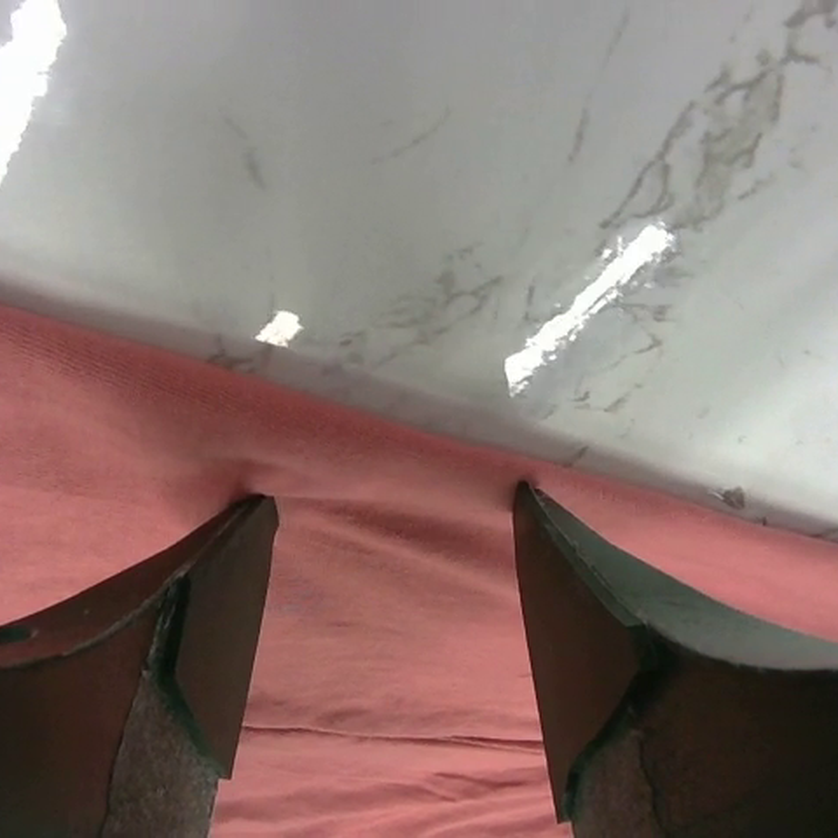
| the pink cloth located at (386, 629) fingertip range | 5.7 centimetres |
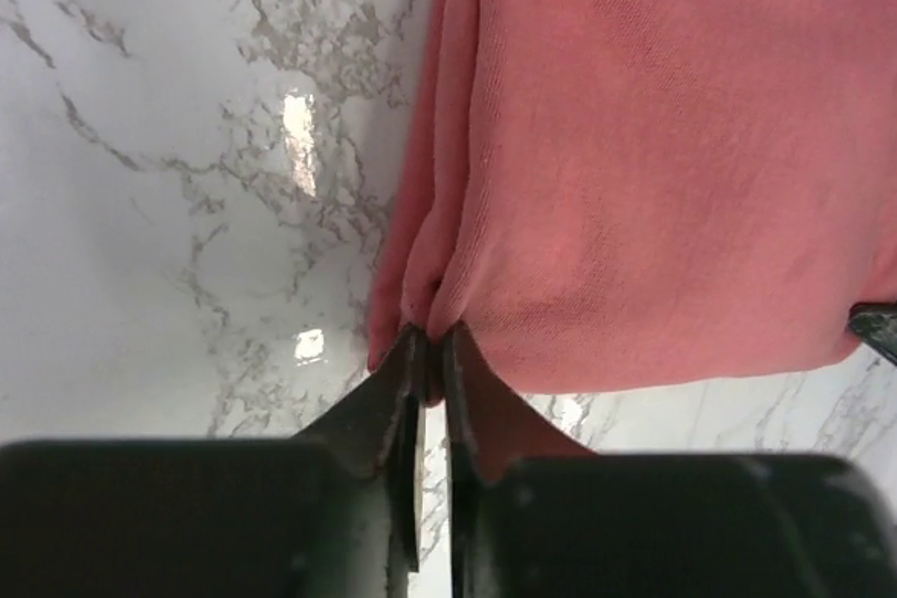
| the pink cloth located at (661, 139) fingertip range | 8.4 centimetres |
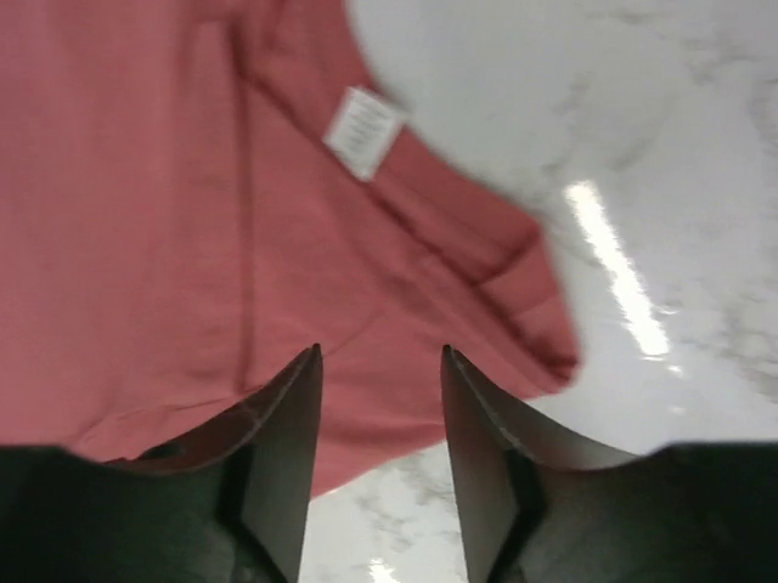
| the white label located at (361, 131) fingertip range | 11.3 centimetres |
